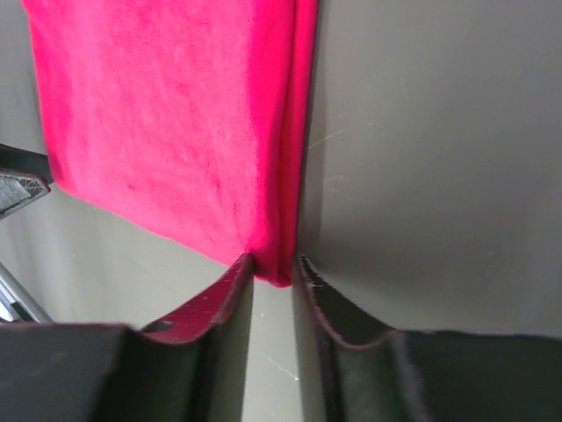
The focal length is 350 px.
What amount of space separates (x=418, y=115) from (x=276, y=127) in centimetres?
4.8

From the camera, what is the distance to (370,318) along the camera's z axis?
0.08 m

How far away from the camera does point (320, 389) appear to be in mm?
64

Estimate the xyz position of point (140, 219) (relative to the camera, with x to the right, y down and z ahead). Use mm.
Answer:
(-79, 3, 191)

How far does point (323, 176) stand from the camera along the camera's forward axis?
132 millimetres

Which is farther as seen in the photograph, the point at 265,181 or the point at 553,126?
the point at 265,181

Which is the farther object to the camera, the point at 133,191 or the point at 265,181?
the point at 133,191

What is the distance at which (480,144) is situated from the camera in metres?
0.10

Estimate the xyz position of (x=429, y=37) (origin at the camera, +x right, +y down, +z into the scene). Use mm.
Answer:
(43, -50, 97)

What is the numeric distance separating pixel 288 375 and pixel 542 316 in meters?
0.12

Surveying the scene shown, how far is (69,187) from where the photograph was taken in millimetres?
246

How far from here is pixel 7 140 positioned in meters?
0.36

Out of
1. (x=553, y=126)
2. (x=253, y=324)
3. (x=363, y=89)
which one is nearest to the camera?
(x=553, y=126)

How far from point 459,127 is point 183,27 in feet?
0.36

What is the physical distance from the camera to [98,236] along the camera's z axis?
0.28 m

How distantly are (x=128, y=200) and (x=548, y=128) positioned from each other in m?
0.19

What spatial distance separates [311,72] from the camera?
0.12m

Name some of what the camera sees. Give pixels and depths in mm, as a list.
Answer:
- shirt [281, 268]: 146 mm
